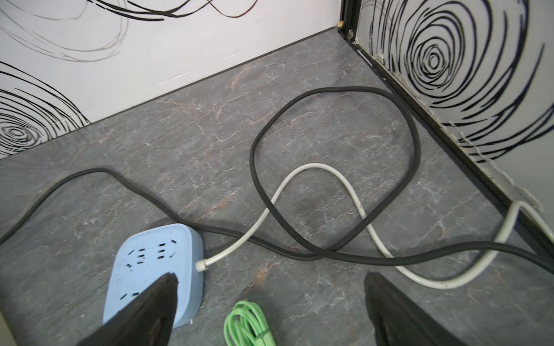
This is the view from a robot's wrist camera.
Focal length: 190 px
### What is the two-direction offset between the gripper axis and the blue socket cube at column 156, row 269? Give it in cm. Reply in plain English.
Go 12.4 cm left and 9.3 cm down.

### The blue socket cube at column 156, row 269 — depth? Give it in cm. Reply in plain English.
It's roughly 20.9 cm from the lens.

